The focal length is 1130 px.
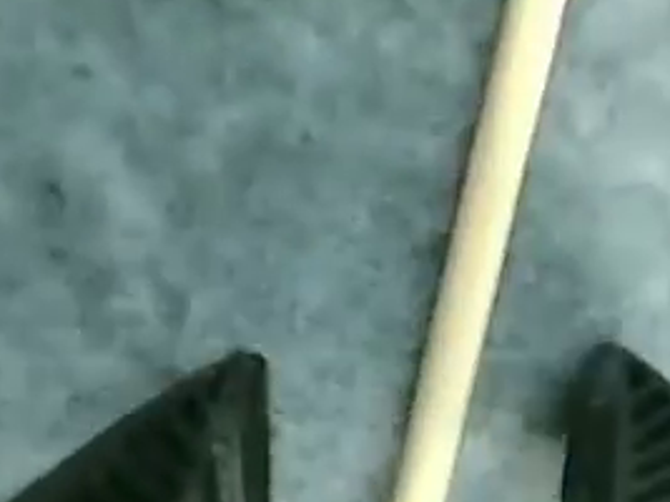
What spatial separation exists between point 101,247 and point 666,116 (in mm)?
68

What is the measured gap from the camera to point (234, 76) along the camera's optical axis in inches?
5.15

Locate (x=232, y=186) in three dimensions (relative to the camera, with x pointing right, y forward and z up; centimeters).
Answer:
(-1.2, 13.4, 0.8)

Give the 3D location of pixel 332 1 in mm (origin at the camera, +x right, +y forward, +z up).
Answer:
(0, 129, 29)

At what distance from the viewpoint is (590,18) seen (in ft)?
0.420

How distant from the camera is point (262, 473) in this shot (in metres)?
0.123

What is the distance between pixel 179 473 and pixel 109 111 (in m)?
0.045

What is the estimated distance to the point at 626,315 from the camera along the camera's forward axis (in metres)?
0.139

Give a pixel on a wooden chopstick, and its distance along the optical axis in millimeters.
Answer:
[503,146], 132 millimeters

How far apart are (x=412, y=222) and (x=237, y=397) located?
0.032 m

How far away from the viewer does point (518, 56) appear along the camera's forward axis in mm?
129

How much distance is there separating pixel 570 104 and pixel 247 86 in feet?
0.124

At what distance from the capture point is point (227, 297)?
5.44 inches

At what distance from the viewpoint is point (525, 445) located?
5.64 inches

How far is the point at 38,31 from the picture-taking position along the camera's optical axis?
128 mm
